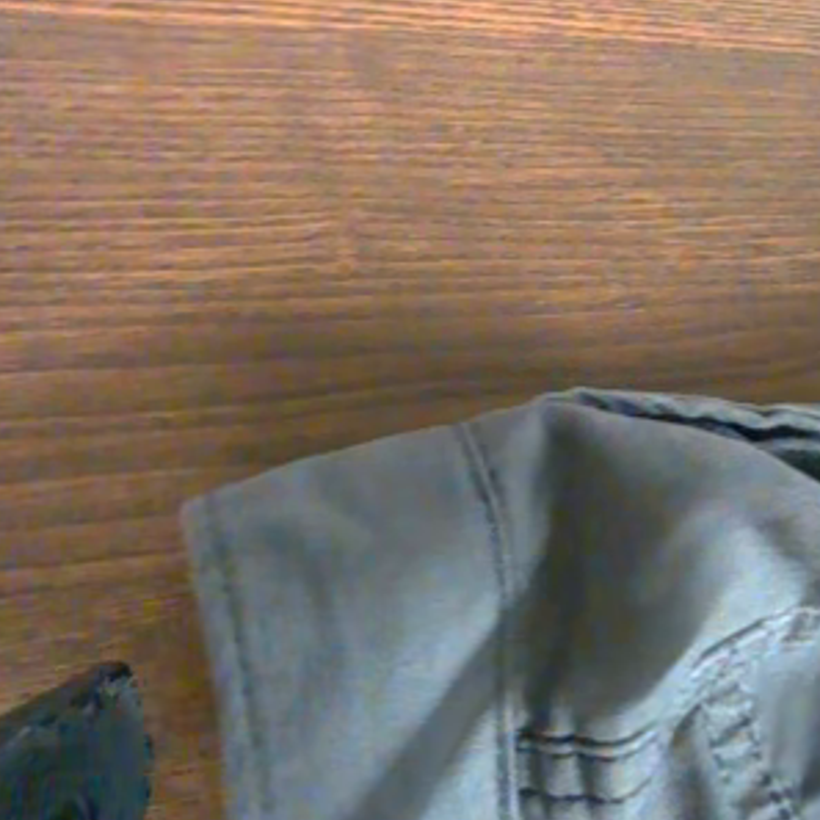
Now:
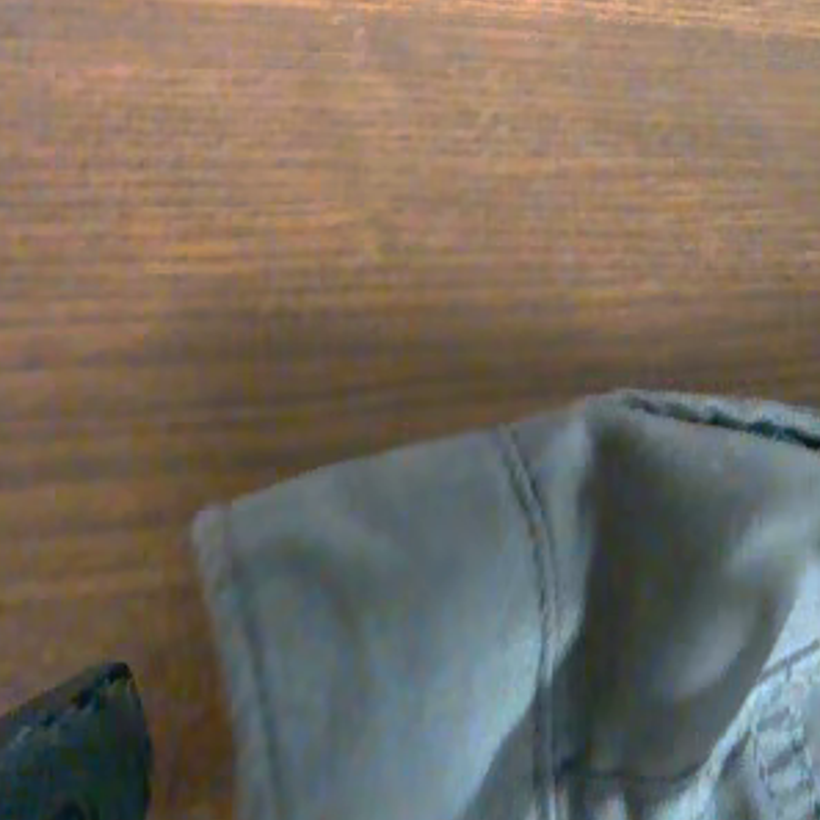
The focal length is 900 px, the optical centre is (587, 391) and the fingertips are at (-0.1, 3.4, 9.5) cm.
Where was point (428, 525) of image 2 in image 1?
[395, 512]
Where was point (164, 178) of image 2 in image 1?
[151, 190]
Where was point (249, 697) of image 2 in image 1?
[231, 669]
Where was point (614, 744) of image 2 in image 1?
[567, 713]
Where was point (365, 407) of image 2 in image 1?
[344, 403]
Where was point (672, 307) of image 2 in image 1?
[636, 310]
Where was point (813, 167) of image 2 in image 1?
[771, 175]
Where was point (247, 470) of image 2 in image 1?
[233, 462]
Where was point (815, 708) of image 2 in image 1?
[763, 684]
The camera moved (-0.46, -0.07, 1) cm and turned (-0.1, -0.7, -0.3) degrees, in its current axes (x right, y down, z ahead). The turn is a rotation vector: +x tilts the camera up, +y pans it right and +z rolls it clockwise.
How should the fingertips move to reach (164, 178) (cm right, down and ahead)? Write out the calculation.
Match in image 1: (151, 190)
Lens distortion: small
With the camera's turn undone = (151, 190) rotated by (0.1, 0.7, 0.3) degrees = (165, 187)
Parallax in y = 187 - 178 = 9 px, too small to triangulate
Estimated depth: about 15.4 cm
Right of the camera = (x - centre x) * depth / focal length = (164 - 587) * 15.4 / 900 = -7.2 cm
Down from the camera = (y - centre y) * depth / focal length = (178 - 391) * 15.4 / 900 = -3.6 cm
From the fingertips = (right, down, depth) - fingertips = (-7.2, -3.6, 15.4) - (-0.1, 3.4, 9.5) = (-7.1, -7.0, 5.9) cm
Is that point where the fingertips would close? no
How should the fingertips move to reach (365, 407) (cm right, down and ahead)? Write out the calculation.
Match in image 1: (344, 403)
Lens distortion: small, but the parallax is too slight for a reliable depth
Estimated depth: about 15.4 cm
Right of the camera = (x - centre x) * depth / focal length = (365 - 587) * 15.4 / 900 = -3.8 cm
Down from the camera = (y - centre y) * depth / focal length = (407 - 391) * 15.4 / 900 = 0.3 cm
From the fingertips = (right, down, depth) - fingertips = (-3.8, 0.3, 15.4) - (-0.1, 3.4, 9.5) = (-3.7, -3.1, 5.9) cm
Is that point where the fingertips would close? no
